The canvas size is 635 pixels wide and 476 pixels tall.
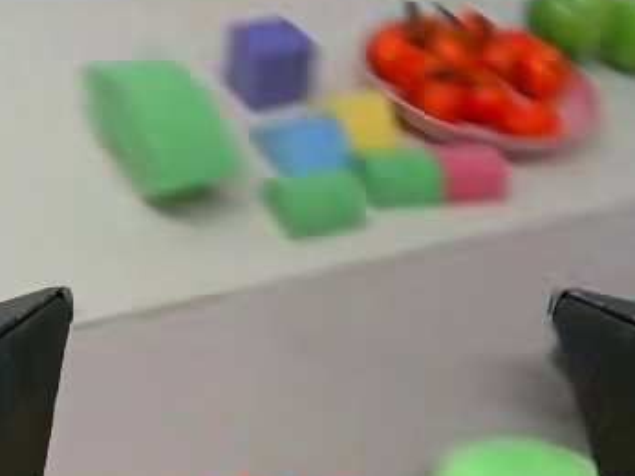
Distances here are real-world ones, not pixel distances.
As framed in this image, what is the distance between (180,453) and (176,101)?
0.211 metres

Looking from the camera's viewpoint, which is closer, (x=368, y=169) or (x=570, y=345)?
(x=570, y=345)

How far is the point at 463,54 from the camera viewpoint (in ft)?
1.849

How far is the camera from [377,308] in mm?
411

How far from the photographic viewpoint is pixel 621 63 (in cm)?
66.4

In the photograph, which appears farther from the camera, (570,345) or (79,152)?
(79,152)

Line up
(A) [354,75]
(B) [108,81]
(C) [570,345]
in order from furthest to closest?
1. (A) [354,75]
2. (B) [108,81]
3. (C) [570,345]

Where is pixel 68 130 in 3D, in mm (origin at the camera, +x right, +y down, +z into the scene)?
(-169, -73, 476)

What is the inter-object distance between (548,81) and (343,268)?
255mm

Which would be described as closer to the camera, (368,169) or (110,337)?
(110,337)

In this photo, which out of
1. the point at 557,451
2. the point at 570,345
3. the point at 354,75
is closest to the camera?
the point at 570,345

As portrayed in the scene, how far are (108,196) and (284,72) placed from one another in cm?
15.9

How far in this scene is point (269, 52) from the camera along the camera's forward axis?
1.631ft

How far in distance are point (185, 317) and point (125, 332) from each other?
0.110 ft

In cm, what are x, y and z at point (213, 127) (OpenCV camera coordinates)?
(-6.3, -6.6, 42.7)

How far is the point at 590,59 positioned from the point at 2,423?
68.7 centimetres

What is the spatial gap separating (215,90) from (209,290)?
201mm

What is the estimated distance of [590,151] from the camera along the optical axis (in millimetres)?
575

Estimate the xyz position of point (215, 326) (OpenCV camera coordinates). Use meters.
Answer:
(-0.055, 0.047, 0.379)

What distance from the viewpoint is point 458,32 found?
578 millimetres

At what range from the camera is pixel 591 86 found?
58.2 cm

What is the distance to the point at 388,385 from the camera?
36.8cm

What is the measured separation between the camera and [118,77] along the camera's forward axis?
16.87 inches
